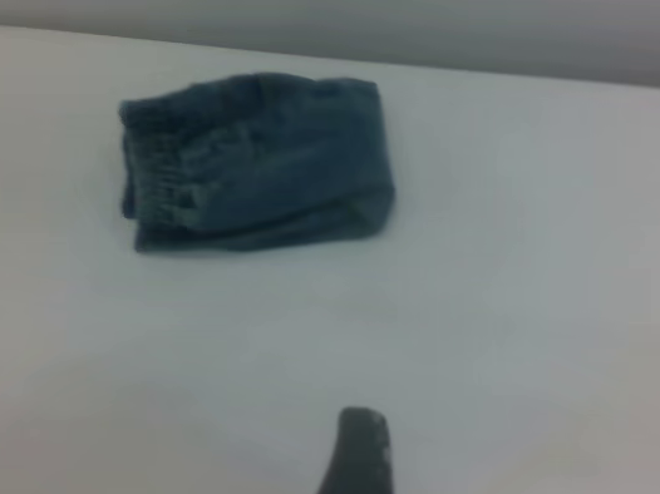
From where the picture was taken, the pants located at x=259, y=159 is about 0.726 m away.
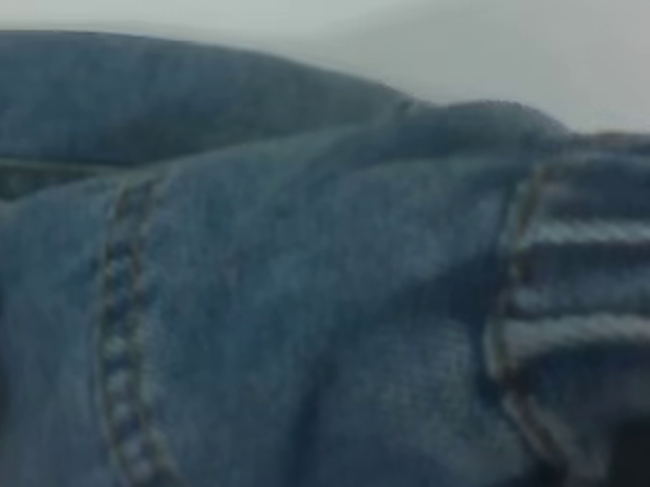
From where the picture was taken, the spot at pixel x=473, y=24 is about 0.263 m away.
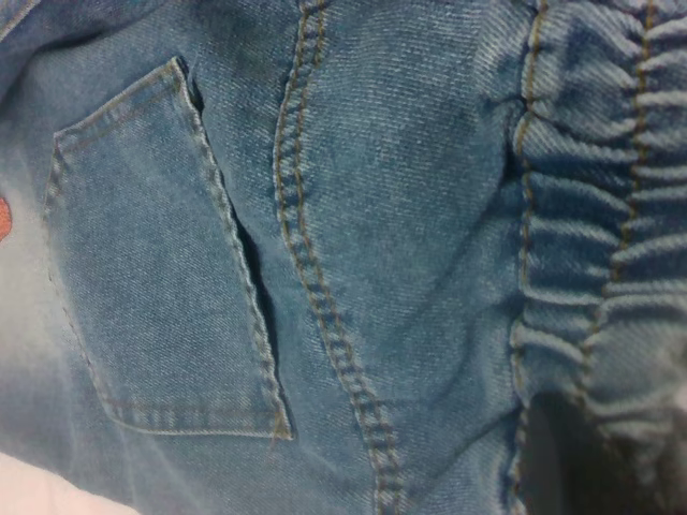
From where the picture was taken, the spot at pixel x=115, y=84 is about 0.228 m away.
